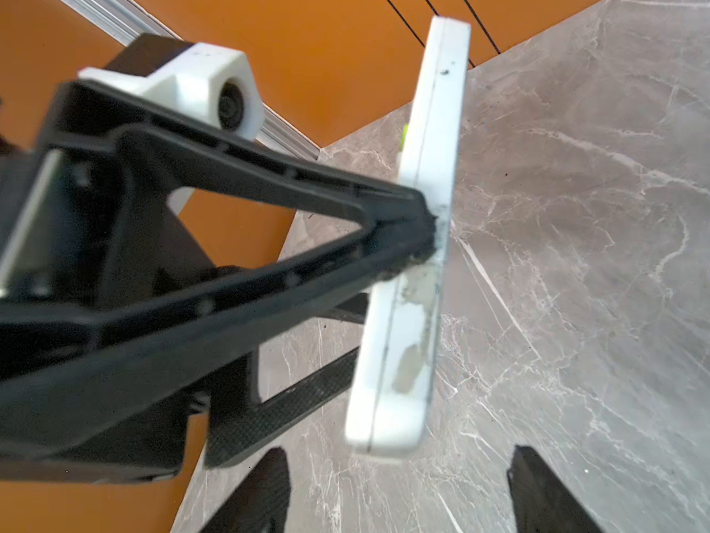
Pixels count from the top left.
Tell me which of the spot at pixel [675, 252] and the spot at pixel [348, 7] is more distant from the lens. Answer in a sentence.
=> The spot at pixel [348, 7] is the farther one.
Find the real distance, not the image one, between the spot at pixel [399, 228] and the spot at pixel [284, 196]. [millimeters] Tell me briefly.
=> roughly 27 mm
Tell me which of the spot at pixel [399, 228] and the spot at pixel [555, 130] sits nearer to the lens. Tell me briefly.
=> The spot at pixel [399, 228], I think.
Identify the one closer to the camera: the spot at pixel [676, 504] or the spot at pixel [284, 196]. Tell me briefly.
=> The spot at pixel [284, 196], by the look of it.
How far from the camera would you say the spot at pixel [576, 517] is? [millimeters] Tell me briefly.
=> 64 mm from the camera.
From the spot at pixel [348, 7], how far is the spot at pixel [675, 252]? [millimeters] Tell me briefly.
=> Straight line: 413 mm.
How long would a straight line from the spot at pixel [676, 504] to the spot at pixel [576, 517] be? [millimeters] Tell me briefly.
=> Around 156 mm, point to point.
